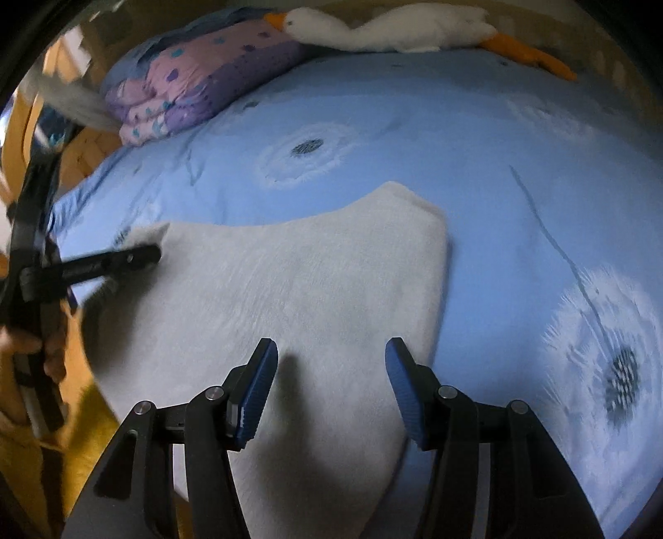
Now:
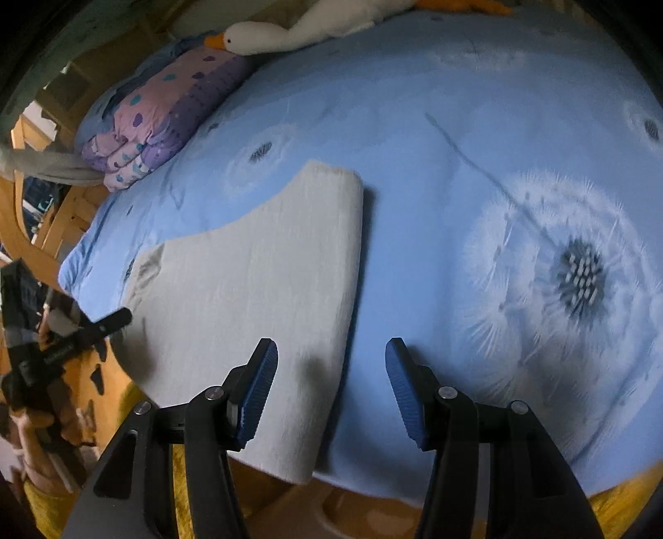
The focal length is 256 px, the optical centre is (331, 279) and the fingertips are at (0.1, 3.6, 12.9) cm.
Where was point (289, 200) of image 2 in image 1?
[355, 221]
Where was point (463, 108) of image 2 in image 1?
[546, 172]
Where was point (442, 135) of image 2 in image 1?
[525, 195]
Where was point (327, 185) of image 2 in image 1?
[412, 219]
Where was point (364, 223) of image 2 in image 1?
[446, 278]
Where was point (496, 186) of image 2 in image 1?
[572, 272]
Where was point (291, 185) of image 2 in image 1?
[360, 204]
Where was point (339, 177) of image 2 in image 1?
[429, 214]
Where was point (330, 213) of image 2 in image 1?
[413, 256]
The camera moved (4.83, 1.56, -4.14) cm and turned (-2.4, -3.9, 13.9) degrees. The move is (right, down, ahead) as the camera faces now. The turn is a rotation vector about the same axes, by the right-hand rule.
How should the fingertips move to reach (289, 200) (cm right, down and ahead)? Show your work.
Same point in image 1: (355, 221)
Lens distortion: small
With the camera's turn undone = (355, 221) rotated by (2.4, 3.9, -13.9) degrees = (357, 203)
Shift in x = 357 - 289 = 68 px
Pixels from centre = 357 - 331 = 26 px
Depth = (focal length * move right - pixels from centre * move ahead) / shift = (256 * 4.83 - 26 * (-4.14)) / 68 = (1236.48 - (-107.64)) / 68 = 1344.12 / 68 = 19.8 cm
Right of the camera ~ -3.4 cm
Down from the camera ~ -6.4 cm
Offset = (right, down, depth) - fingertips = (-3.4, -6.4, 19.8) - (0.1, 3.6, 12.9) = (-3.5, -10.0, 6.9) cm
Would the fingertips close on that exact spot? no
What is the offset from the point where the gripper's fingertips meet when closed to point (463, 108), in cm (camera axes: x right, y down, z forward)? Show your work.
Same point in image 1: (546, 172)
Lens distortion: too large to triangulate
Depth ~ 18.3 cm
Right of the camera ~ 13.0 cm
Down from the camera ~ -16.8 cm
Offset = (right, down, depth) - fingertips = (13.0, -16.8, 18.3) - (0.1, 3.6, 12.9) = (12.9, -20.4, 5.4) cm
Would the fingertips close on that exact spot? no
